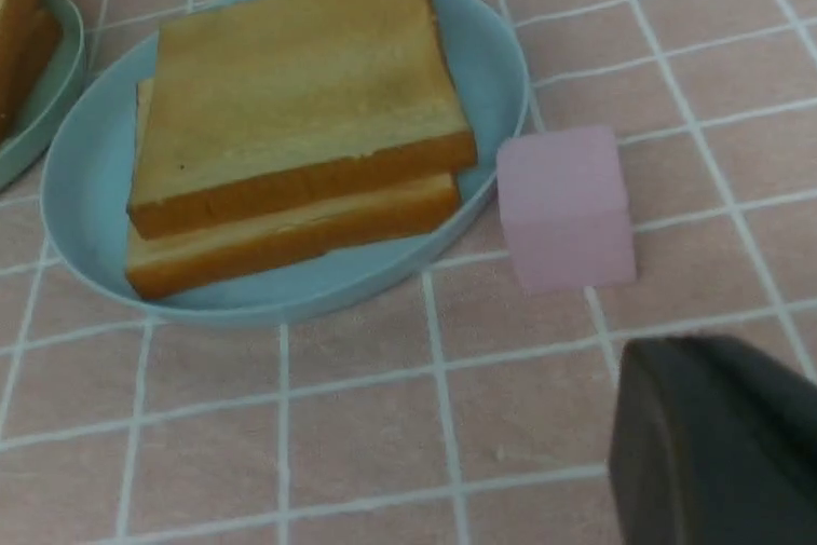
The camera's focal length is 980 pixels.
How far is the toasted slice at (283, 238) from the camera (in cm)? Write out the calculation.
Real span ≈ 12.6 cm
Endpoints: (126, 267), (457, 208)
Span in pixels = √((457 − 126)² + (267 − 208)²) = 336 px
Depth = focal length × real span / span in pixels = 980 × 12.6 / 336 = 36.8 cm
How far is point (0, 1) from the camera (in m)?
0.495
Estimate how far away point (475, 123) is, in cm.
40.2
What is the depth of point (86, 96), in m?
0.453
